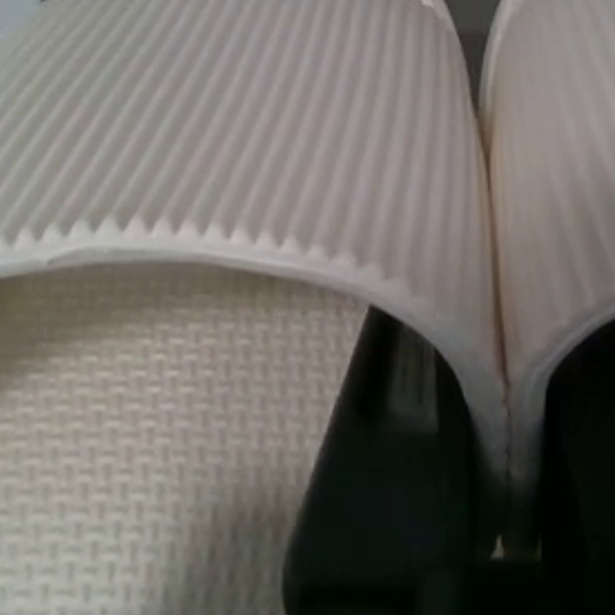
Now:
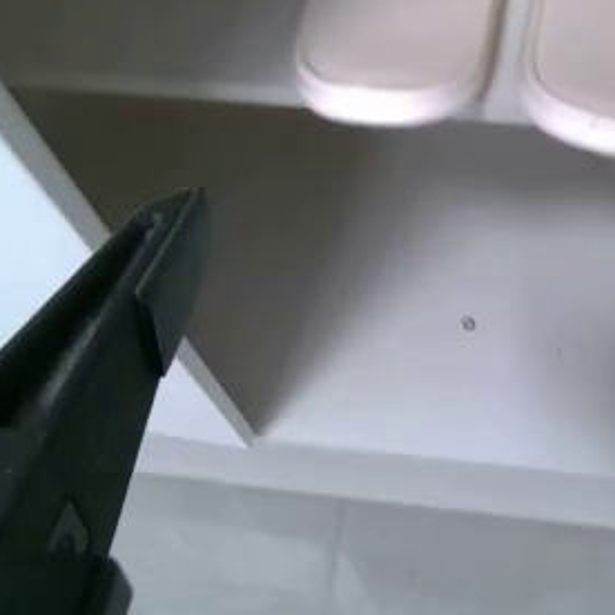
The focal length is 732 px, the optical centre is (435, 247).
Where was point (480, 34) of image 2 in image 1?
moved
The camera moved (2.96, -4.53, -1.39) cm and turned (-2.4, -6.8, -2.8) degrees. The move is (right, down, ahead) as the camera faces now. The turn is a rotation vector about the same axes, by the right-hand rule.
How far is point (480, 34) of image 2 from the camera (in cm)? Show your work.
In image 1: it moved, so can't triangulate
Estimated depth ≈ 24.9 cm
